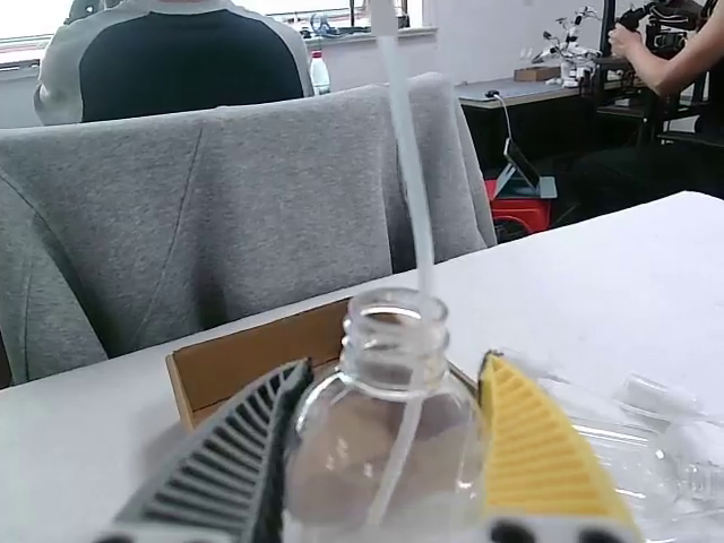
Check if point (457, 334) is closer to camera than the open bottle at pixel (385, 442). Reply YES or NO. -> NO.
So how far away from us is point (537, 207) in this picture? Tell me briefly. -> The depth is 1710 mm.
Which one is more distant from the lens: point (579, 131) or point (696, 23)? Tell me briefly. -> I'd go with point (579, 131).
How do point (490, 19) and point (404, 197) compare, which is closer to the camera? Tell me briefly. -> point (404, 197)
